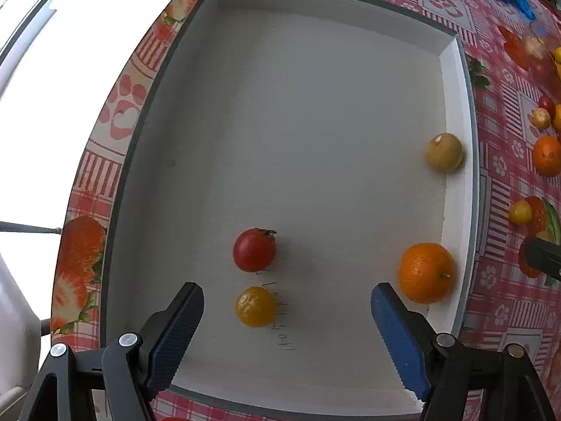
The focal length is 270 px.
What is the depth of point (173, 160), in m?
0.17
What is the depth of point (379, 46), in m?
0.18
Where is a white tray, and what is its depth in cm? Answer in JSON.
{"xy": [295, 108], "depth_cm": 17.4}
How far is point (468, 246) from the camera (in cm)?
13.8
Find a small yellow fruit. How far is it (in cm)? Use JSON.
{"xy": [443, 150], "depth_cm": 15.3}
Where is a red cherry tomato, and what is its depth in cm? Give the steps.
Position in the image: (254, 252)
Endpoints: (233, 250), (276, 250)
Apparent span = 276 - 233 = 43 px
Real span ~ 2.4 cm
Depth = focal length * real span / apparent span = 270 * 2.4 / 43 = 15.1 cm
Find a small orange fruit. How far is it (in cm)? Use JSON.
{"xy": [426, 275], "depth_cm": 13.4}
